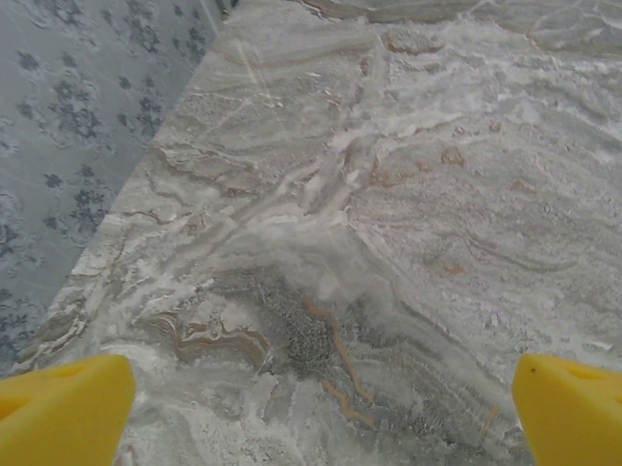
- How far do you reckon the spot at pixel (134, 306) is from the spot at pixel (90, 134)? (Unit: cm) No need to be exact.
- Roughly 18cm in a straight line.
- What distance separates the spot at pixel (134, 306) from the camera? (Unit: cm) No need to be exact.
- About 23cm.
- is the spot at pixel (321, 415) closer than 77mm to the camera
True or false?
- False.
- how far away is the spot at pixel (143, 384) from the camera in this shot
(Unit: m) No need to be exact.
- It's about 0.20m away.
